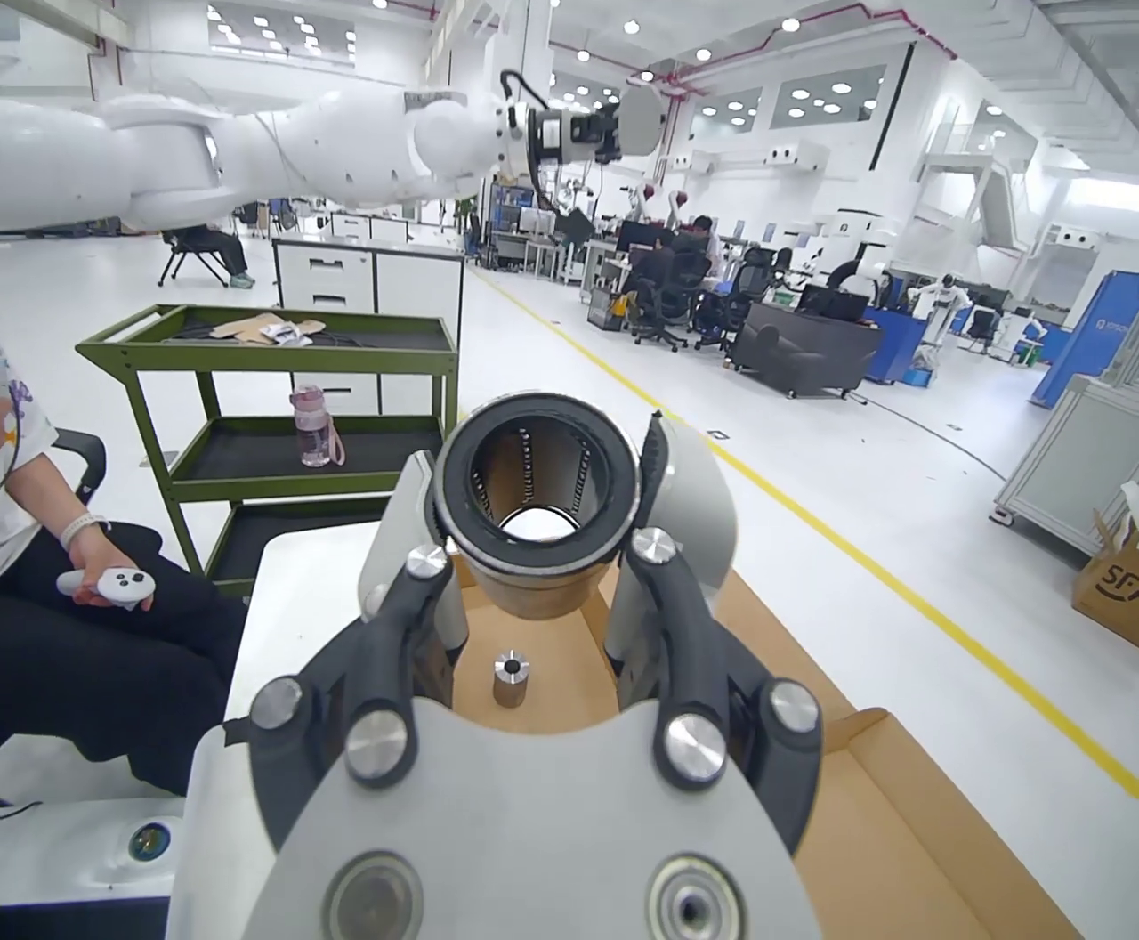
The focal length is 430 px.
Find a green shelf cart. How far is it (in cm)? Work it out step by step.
Pixel: (238, 458)
Edges: (154, 472), (444, 323)
Size in the image = sqrt((444 - 154)^2 + (472 - 323)^2) = 326 px
True size: about 75.8 cm
Distance from the camera = focal length * true size / size in the image = 430 * 75.8 / 326 = 100.0 cm
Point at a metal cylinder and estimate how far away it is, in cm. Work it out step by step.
Pixel: (512, 670)
Edges: (509, 707), (512, 650)
Size in the image = sqrt((512 - 509)^2 + (707 - 650)^2) = 57 px
True size: about 6.2 cm
Distance from the camera = focal length * true size / size in the image = 430 * 6.2 / 57 = 46.8 cm
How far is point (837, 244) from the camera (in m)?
3.242
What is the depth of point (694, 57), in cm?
566.4
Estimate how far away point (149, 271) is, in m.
3.864
